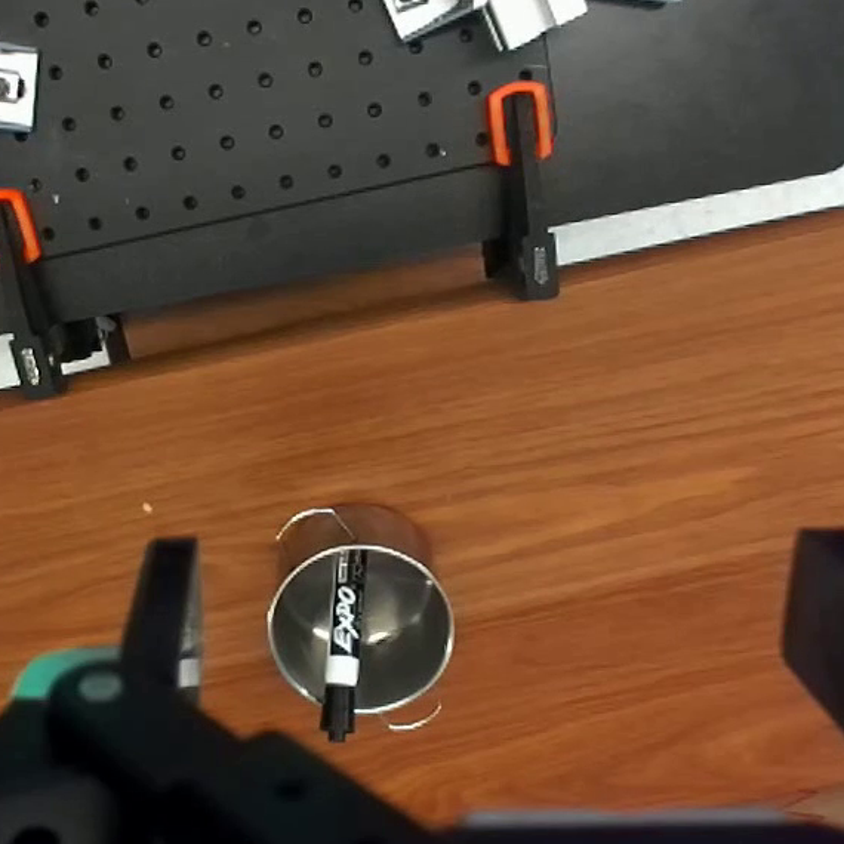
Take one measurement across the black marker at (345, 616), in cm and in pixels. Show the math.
True size ≈ 9.9 cm
Endpoints: (335, 741), (352, 549)
Size in the image = √((352 - 335)² + (741 - 549)²) = 193 px
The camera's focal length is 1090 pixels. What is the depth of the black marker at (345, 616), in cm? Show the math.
Distance = focal length × true size / size in the image = 1090 × 9.9 / 193 = 55.9 cm
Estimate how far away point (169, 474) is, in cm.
60.7
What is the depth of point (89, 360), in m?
0.616
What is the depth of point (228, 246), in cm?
57.3
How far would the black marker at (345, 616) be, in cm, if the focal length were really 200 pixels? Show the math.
Distance = focal length × true size / size in the image = 200 × 9.9 / 193 = 10.3 cm
